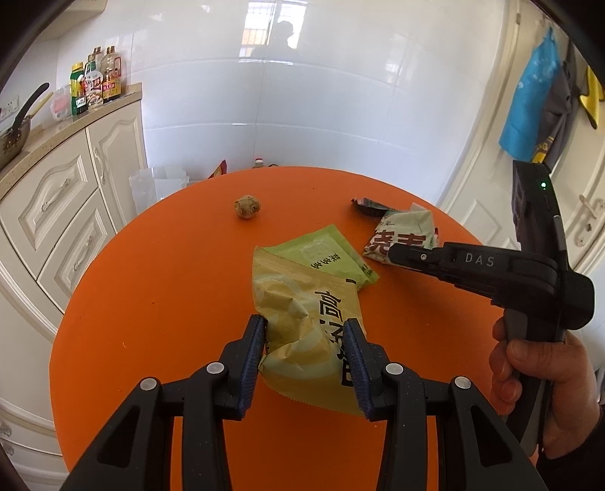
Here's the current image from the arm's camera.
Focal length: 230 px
- The yellow bag at column 302, row 313: more than 18 cm from the lens or not? Write 1 for yes and 0 for no.
- 0
- The spot at pixel column 380, row 412: more than 9 cm from the lens or not? Write 1 for yes and 0 for no.
- 0
- The spot at pixel column 324, row 372: more than 4 cm from the lens or not? Write 1 for yes and 0 for no.
- 1
- The spot at pixel column 268, row 320: more than 6 cm from the lens or not? Write 1 for yes and 0 for no.
- 1
- The spot at pixel column 390, row 179: more than 220 cm from the lens or not? Write 1 for yes and 0 for no.
- 0
